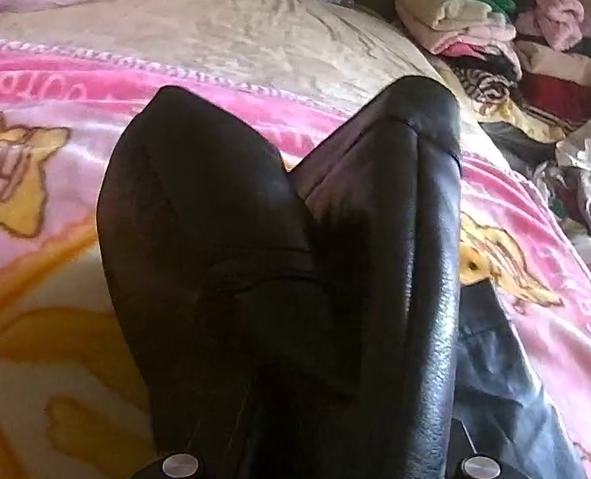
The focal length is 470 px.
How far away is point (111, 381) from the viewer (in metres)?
0.264

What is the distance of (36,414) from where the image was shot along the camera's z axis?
22.8 centimetres

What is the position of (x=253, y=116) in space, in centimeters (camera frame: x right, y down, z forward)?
(-5.5, -15.9, 59.1)

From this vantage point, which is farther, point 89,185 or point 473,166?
point 473,166

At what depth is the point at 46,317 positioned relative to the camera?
0.912 ft

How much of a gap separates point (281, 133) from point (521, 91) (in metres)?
1.387

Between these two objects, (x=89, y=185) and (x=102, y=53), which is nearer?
(x=89, y=185)

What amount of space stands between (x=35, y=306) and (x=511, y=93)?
5.571 ft

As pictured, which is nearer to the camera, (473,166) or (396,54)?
(473,166)

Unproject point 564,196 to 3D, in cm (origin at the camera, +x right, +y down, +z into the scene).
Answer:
(95.4, -16.8, 147.3)

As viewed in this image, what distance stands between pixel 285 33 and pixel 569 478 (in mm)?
1043

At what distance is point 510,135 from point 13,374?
5.652 feet

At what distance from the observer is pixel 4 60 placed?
0.494 meters

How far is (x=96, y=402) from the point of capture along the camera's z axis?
0.249m

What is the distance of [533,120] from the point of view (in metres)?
1.591

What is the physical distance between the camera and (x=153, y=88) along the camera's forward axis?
0.565 meters

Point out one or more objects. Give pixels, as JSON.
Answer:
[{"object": "black leather-like jacket", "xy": [300, 315]}]

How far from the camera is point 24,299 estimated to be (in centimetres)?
28.1
